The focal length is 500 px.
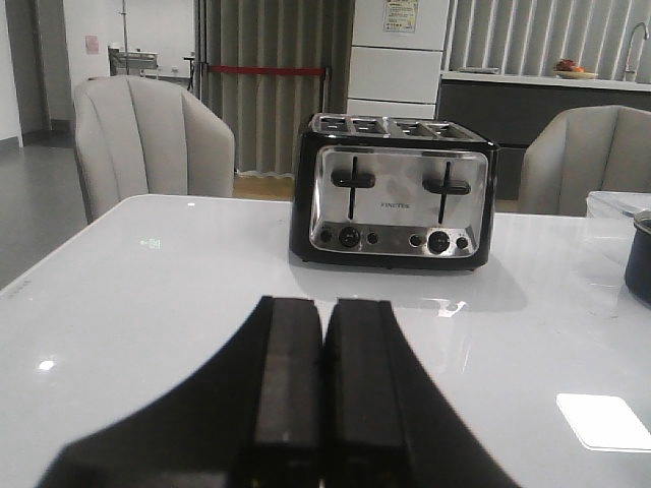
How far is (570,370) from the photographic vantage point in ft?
1.52

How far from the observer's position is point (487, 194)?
621 millimetres

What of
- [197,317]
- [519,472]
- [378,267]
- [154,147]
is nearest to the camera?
[519,472]

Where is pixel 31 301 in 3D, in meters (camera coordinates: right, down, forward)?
(-0.310, 0.084, 0.528)

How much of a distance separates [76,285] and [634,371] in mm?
581

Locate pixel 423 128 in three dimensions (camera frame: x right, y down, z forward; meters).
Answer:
(0.140, -0.133, 0.718)

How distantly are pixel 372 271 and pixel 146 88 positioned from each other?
1.18 meters

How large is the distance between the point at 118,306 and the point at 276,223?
1.073ft

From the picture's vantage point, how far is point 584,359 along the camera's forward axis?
0.48 metres

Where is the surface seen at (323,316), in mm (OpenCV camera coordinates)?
(-3, 101, 530)

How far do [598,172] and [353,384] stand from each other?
1.81 meters

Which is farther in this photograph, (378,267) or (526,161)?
(526,161)

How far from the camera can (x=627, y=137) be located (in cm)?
159.9

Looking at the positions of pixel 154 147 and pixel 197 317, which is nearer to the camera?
pixel 197 317

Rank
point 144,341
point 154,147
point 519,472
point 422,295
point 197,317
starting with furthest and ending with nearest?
point 154,147 → point 422,295 → point 197,317 → point 144,341 → point 519,472

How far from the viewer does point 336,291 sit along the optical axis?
0.59 m

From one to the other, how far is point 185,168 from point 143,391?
130.5 cm

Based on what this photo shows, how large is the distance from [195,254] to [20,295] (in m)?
0.20

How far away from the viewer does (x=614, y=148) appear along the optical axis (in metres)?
1.63

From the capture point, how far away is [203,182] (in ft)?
5.40

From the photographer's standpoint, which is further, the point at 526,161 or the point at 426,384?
the point at 526,161

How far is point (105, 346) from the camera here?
458 millimetres

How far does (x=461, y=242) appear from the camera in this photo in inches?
25.08
